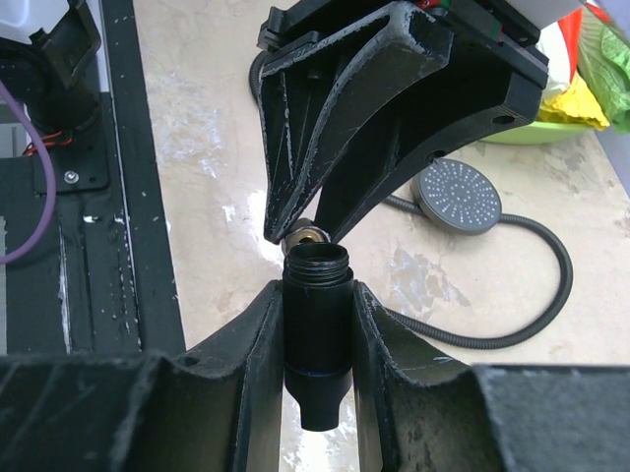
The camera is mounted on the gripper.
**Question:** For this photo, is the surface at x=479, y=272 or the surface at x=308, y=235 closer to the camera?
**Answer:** surface at x=308, y=235

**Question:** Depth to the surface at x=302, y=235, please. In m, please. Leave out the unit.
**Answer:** 0.185

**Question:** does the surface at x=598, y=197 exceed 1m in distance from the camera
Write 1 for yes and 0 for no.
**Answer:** 0

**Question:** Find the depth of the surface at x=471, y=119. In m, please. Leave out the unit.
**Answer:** 0.143

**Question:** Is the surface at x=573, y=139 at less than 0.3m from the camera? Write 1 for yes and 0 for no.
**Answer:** 0

